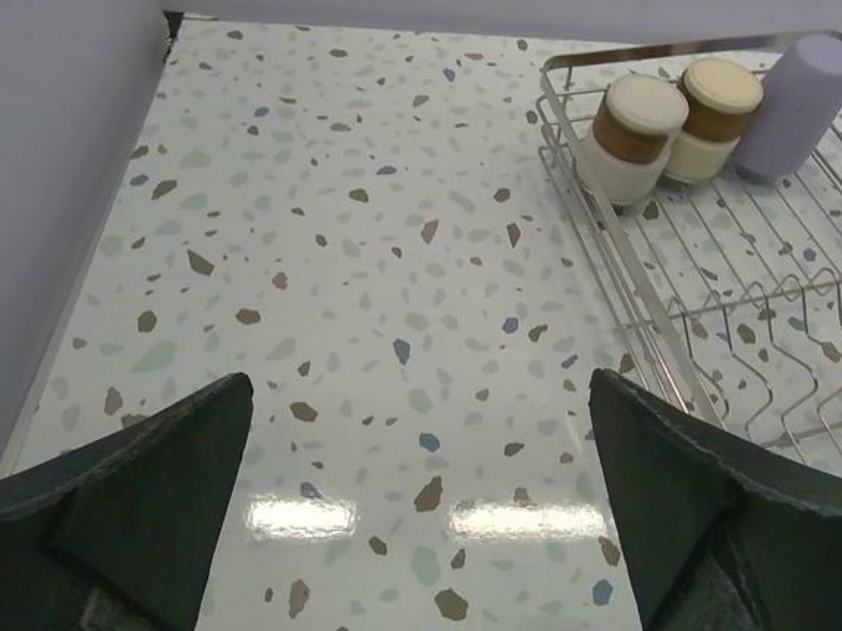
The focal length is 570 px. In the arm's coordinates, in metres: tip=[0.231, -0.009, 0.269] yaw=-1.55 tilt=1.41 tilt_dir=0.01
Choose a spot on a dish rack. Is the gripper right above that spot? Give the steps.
Dish rack: pixel (759, 301)
Where the gripper would land: (412, 539)
Offset right in the image ≈ 0.291 m
Offset up in the image ≈ 0.190 m
Image right, in the arm's axes = (cos(yaw), sin(yaw)) = (cos(-1.55), sin(-1.55)) = (0.021, -1.000)
Image up, in the arm's axes = (-sin(yaw), cos(yaw)) = (1.000, 0.021)
Move = offset right × image right + offset up × image up = 0.291 × (0.021, -1.000) + 0.190 × (1.000, 0.021) = (0.196, -0.287) m
Goal = tip + move = (0.231, -0.009) + (0.196, -0.287) = (0.427, -0.296) m
Length of the move = √(0.196² + (-0.287)²) = 0.348 m
Lined up (within 0.02 m)? 0.348 ≥ 0.02, so no
